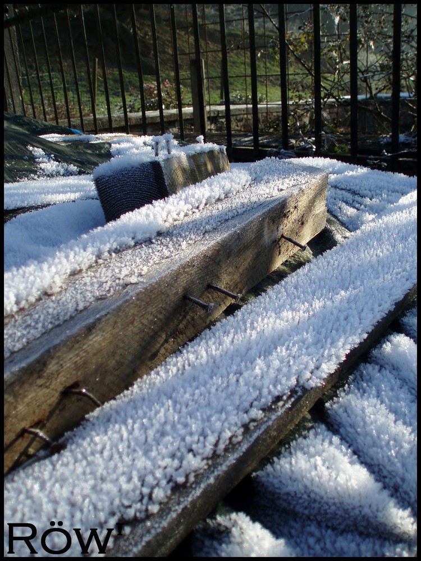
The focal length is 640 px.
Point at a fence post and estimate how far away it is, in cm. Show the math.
Location: (353, 79)
Edges: (352, 4), (355, 163)
Apparent size = √((355 - 352)² + (163 - 4)²) = 159 px
True size ≈ 56.9 cm
Distance from the camera = focal length · true size / apparent size = 640 · 56.9 / 159 = 229.0 cm
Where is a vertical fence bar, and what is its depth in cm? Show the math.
Location: (254, 79)
Edges: (250, 4), (257, 157)
Apparent size = √((257 - 250)² + (157 - 4)²) = 153 px
True size ≈ 61.0 cm
Distance from the camera = focal length · true size / apparent size = 640 · 61.0 / 153 = 255.2 cm
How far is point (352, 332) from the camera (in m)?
1.27
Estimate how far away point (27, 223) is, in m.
1.53
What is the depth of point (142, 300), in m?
1.20
